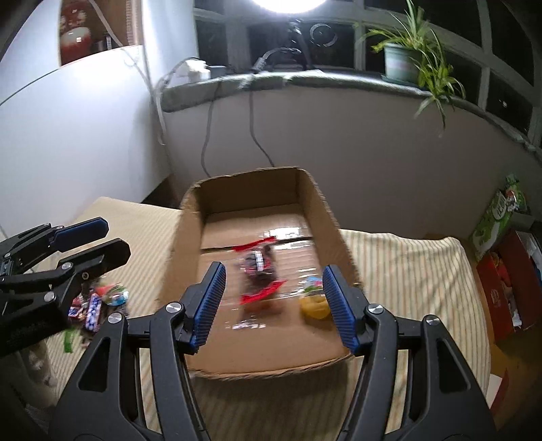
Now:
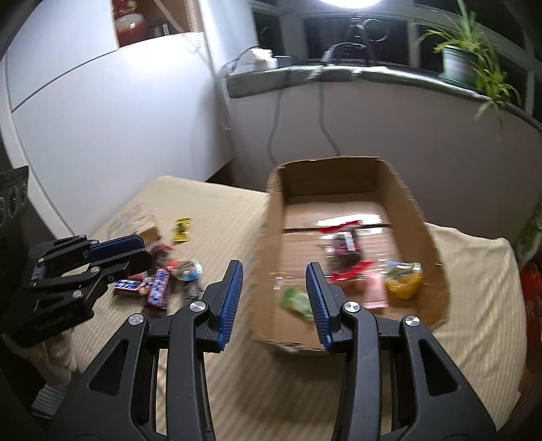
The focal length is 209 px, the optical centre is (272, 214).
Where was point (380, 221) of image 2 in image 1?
[301, 234]
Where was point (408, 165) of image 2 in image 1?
[345, 169]
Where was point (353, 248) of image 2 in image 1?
[262, 268]
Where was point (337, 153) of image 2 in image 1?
[270, 163]
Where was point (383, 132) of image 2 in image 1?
[316, 138]
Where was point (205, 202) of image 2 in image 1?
[134, 224]
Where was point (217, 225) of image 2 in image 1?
[142, 247]
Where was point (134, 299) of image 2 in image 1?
[76, 325]
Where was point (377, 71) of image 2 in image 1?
[310, 75]
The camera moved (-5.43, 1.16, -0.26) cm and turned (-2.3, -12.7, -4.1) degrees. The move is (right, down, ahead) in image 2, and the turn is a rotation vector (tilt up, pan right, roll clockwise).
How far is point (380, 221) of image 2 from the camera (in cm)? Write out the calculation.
Same point in image 1: (301, 234)
Lens distortion: too large to triangulate
Depth by eye ≈ 26.9 cm
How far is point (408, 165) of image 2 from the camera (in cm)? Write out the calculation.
Same point in image 1: (345, 169)
Lens distortion: too large to triangulate
Depth by eye ≈ 47.7 cm
